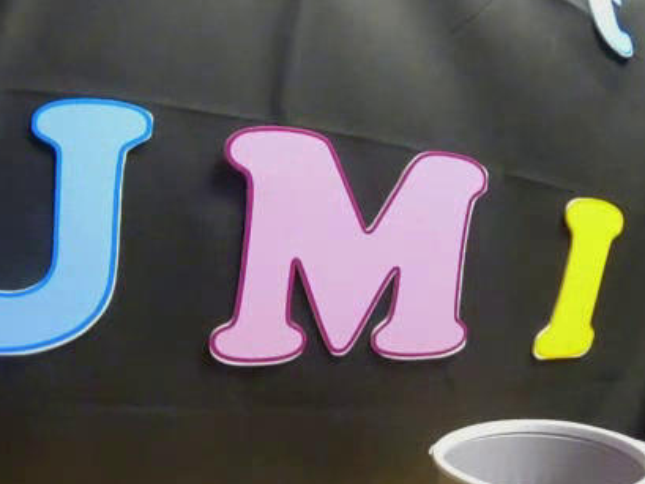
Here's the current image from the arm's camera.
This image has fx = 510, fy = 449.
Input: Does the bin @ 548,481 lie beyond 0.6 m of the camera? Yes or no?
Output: no
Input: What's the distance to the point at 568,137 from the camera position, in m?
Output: 0.626 m
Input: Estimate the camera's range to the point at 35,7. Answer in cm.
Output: 38.9 cm
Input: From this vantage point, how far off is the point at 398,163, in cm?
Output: 54.0 cm
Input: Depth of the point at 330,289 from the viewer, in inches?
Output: 20.8 in
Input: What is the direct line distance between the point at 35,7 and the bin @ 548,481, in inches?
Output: 29.4 in
